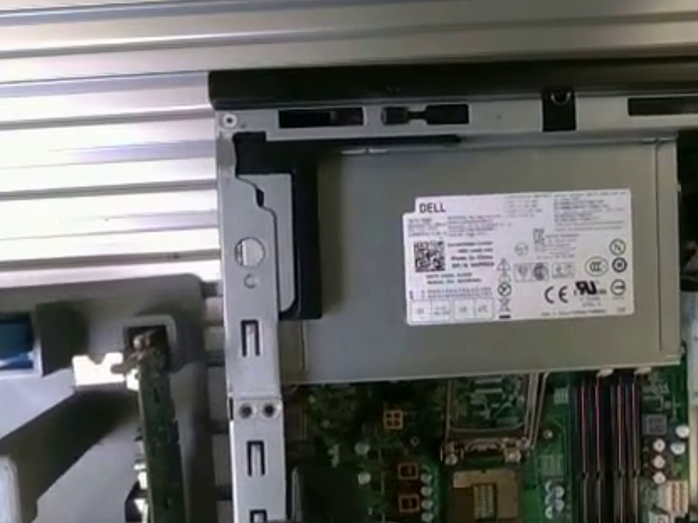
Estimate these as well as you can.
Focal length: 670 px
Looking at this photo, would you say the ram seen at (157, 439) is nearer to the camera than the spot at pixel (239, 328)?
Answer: no
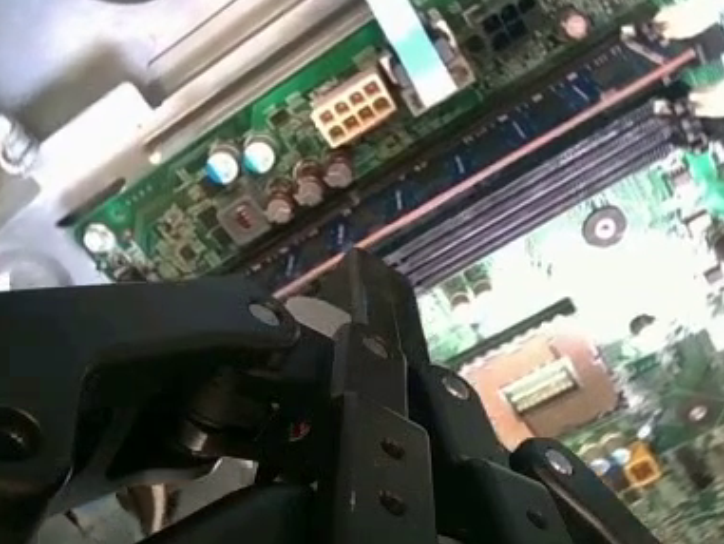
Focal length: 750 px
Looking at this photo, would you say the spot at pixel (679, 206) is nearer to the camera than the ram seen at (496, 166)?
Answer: no
